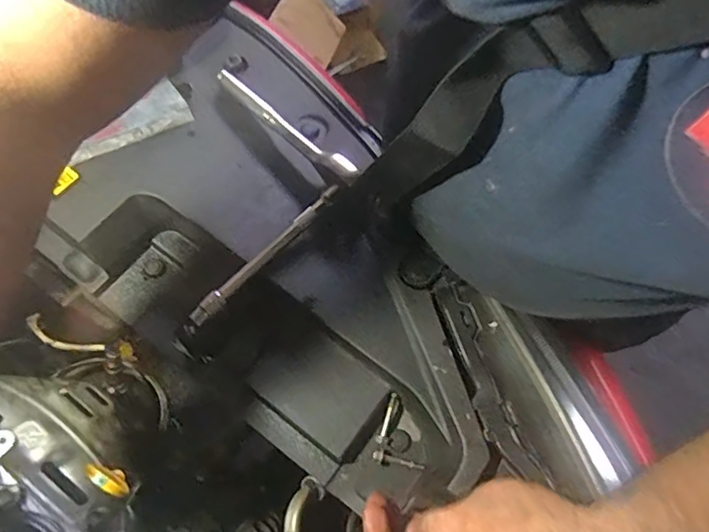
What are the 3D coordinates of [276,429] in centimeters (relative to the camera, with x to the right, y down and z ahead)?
(-6.4, 13.3, 44.0)

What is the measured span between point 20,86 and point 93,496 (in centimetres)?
40.5

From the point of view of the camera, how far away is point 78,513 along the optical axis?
18.33 inches

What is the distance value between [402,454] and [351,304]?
0.127m

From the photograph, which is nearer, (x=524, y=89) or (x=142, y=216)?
(x=524, y=89)

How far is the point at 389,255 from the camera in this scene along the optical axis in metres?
0.454

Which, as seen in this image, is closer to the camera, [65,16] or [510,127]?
[65,16]

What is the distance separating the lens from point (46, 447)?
47.9cm

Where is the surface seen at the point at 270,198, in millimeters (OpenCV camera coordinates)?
(-75, -60, 483)

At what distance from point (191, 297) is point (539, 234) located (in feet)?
0.997

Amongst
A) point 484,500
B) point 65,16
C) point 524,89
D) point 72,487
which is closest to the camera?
point 65,16

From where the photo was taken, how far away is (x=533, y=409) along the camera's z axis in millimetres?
408

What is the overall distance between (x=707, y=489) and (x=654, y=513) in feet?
0.122

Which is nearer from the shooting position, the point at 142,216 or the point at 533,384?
the point at 533,384

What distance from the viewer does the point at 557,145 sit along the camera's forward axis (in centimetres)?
25.2

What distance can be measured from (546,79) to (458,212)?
109 millimetres

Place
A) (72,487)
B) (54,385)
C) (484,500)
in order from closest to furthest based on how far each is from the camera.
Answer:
(484,500)
(72,487)
(54,385)

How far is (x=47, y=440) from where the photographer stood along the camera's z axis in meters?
0.486

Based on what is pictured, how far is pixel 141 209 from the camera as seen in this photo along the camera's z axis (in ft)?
1.542

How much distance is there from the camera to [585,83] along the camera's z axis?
8.95 inches

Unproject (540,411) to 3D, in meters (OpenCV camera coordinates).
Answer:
(0.140, 0.110, 0.407)

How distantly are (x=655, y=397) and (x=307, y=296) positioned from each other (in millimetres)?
344

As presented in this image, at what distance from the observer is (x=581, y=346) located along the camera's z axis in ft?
1.833
